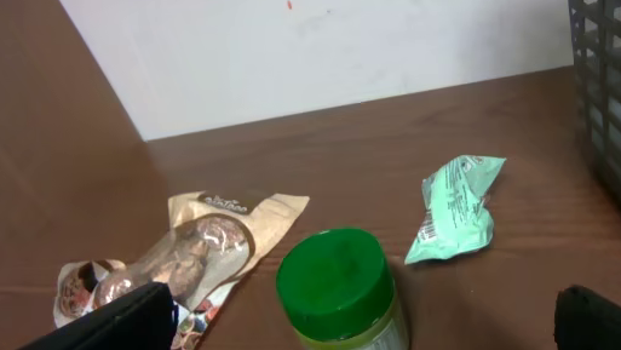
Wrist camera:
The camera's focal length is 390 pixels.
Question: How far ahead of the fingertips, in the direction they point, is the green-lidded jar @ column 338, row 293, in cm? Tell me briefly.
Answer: Roughly 9.0cm ahead of the tips.

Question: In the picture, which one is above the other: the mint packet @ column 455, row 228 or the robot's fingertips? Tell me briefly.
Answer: The mint packet @ column 455, row 228 appears above the robot's fingertips in the picture.

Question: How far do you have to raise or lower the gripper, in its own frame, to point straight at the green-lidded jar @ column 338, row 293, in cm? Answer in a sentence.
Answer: Move 8.3cm down.

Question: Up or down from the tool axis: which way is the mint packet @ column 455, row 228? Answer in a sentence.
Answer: Move the gripper down.

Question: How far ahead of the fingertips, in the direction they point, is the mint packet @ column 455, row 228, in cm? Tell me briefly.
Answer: Roughly 17.2cm ahead of the tips.

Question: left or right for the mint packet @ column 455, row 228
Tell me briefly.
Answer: My answer: right.

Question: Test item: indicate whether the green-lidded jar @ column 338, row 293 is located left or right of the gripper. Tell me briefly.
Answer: Left.

